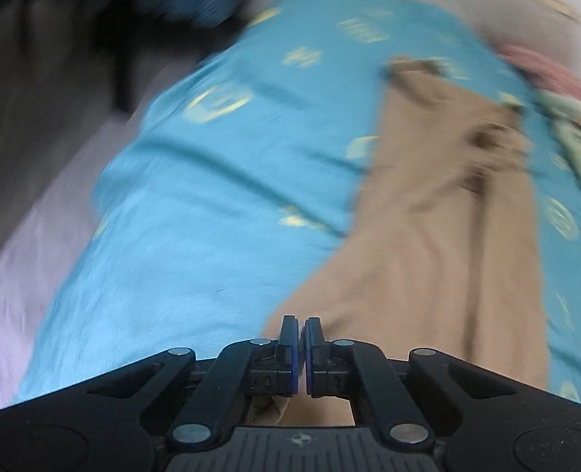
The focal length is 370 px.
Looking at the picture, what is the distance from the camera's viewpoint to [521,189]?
0.440 m

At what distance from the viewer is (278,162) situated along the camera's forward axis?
13.58 inches

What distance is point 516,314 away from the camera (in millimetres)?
309

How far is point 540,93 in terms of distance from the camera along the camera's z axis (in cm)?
72.2

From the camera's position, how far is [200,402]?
0.072 meters

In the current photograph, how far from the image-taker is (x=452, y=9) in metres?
0.804

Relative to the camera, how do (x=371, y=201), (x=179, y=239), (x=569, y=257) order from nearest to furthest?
(x=179, y=239)
(x=371, y=201)
(x=569, y=257)

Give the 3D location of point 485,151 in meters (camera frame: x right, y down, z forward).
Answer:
(0.254, -0.111, 0.429)

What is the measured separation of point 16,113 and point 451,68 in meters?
1.093

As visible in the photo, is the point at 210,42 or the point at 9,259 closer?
the point at 9,259

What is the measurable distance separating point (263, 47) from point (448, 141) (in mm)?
291

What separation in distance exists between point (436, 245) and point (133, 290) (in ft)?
0.868

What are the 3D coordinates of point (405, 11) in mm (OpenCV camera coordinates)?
(281, -560, 769)

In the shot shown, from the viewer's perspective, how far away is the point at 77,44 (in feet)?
3.246

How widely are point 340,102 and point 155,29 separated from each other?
104.4 centimetres

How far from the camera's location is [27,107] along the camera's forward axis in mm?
795

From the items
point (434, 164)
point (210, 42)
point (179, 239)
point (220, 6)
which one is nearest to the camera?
point (179, 239)

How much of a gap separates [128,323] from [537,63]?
110.5 centimetres

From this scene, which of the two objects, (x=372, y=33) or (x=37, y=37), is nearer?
(x=372, y=33)

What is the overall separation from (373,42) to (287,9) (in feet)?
0.577

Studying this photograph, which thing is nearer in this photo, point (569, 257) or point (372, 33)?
point (569, 257)

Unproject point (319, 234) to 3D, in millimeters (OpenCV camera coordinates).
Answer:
(24, -2, 309)

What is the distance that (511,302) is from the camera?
31.6 centimetres
